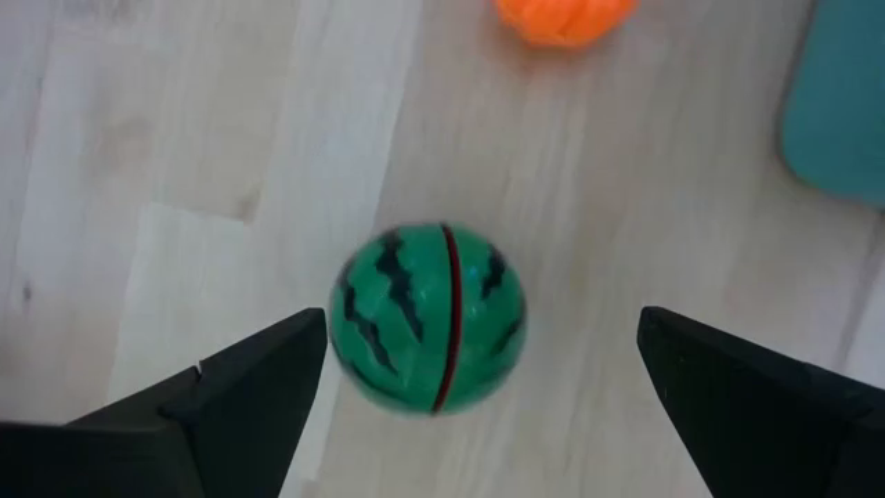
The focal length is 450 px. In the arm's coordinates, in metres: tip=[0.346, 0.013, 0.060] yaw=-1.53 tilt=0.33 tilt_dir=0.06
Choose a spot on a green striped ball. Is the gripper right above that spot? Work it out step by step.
Green striped ball: pixel (432, 318)
Going straight down, the gripper lands at: (484, 323)
Gap right in the image ≈ -0.014 m
Gap up in the image ≈ 0.002 m
Image right, in the arm's axes = (cos(yaw), sin(yaw)) = (cos(-1.53), sin(-1.53)) = (0.041, -0.999)
Image up, in the arm's axes = (-sin(yaw), cos(yaw)) = (0.999, 0.041)
Move = gap right × image right + gap up × image up = -0.014 × (0.041, -0.999) + 0.002 × (0.999, 0.041) = (0.001, 0.014) m
Target = tip + move = (0.346, 0.013) + (0.001, 0.014) = (0.347, 0.027) m
Distance to move = √(0.001² + 0.014²) = 0.014 m
Lined up (within 0.02 m)? 0.014 < 0.02, so yes
